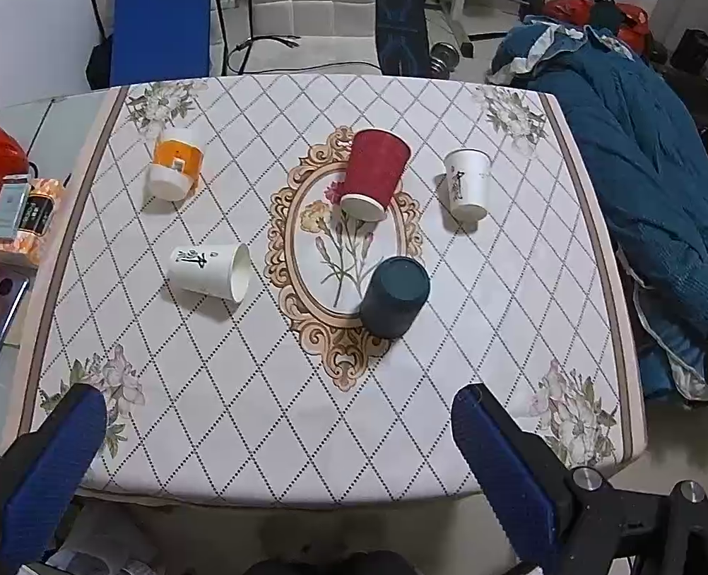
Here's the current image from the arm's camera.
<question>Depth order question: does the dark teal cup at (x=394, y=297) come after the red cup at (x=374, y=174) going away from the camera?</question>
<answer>Nope.</answer>
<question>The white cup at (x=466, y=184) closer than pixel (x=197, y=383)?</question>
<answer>Nope.</answer>
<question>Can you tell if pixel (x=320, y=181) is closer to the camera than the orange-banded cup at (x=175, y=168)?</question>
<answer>Nope.</answer>
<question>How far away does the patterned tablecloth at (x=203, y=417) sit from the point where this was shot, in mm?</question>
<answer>Roughly 468 mm.</answer>
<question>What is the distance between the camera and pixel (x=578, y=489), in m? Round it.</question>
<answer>Roughly 0.07 m.</answer>
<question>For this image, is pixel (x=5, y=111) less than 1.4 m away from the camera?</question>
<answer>Yep.</answer>
